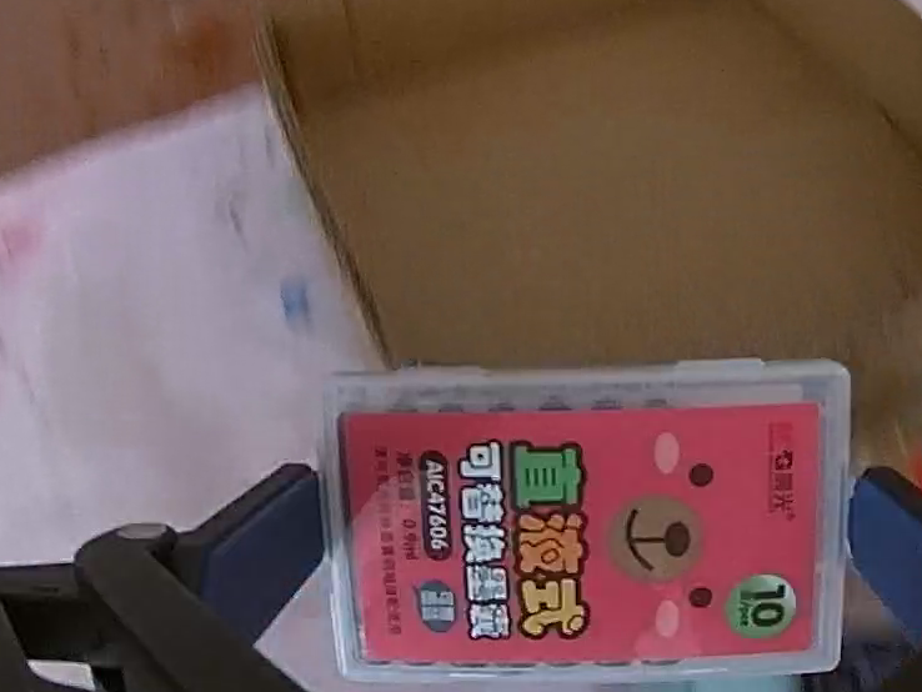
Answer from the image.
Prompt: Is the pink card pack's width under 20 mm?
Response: no

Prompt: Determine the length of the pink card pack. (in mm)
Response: 80 mm

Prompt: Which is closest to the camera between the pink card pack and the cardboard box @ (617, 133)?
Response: the pink card pack

